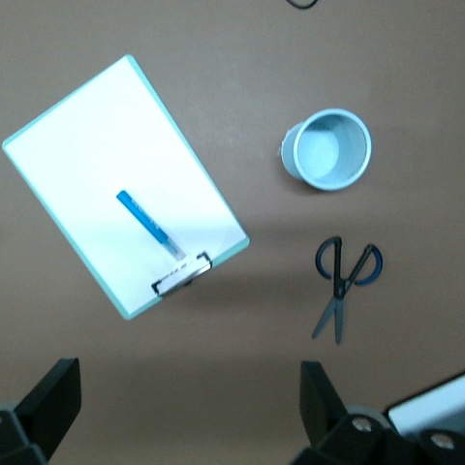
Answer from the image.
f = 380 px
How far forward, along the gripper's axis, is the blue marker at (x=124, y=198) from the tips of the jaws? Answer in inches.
around 15 inches

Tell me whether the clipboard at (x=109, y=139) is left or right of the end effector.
left

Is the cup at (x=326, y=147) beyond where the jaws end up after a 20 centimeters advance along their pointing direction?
yes

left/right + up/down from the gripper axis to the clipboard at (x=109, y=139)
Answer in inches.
left by 5 inches / up by 6 inches

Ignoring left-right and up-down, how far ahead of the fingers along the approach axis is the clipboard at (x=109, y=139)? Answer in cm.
around 38 centimeters

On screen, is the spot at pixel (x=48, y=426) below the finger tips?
yes

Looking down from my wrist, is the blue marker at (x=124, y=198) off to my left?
yes

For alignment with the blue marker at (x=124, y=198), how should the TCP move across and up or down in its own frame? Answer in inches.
left by 5 inches / up by 3 inches

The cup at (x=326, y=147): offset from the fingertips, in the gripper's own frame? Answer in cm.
right by 16 centimeters / up by 14 centimeters / forward by 37 centimeters

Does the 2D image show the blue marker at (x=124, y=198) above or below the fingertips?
above

